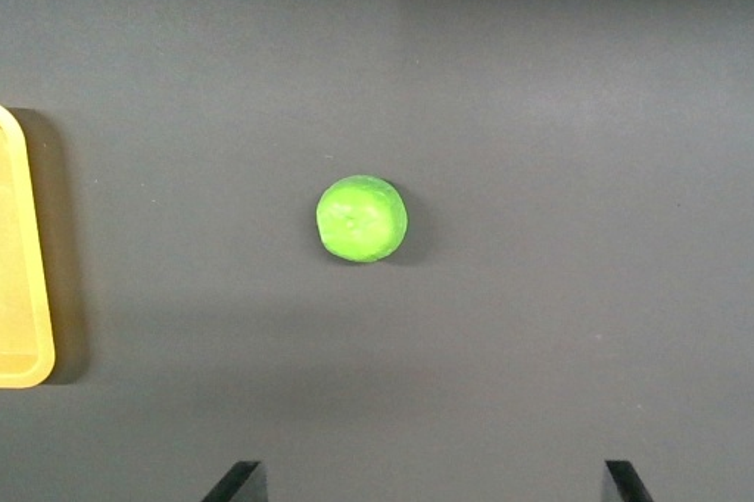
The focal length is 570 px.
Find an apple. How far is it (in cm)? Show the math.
Pixel: (364, 218)
Opposite edges: (315, 219), (408, 219)
Size in the image = 408 - 315 = 93 px
Actual size ≈ 7.9 cm
Distance from the camera = focal length * actual size / size in the image = 570 * 7.9 / 93 = 48.4 cm
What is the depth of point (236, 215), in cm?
53.0
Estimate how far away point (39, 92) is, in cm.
50.7
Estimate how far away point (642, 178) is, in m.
0.526
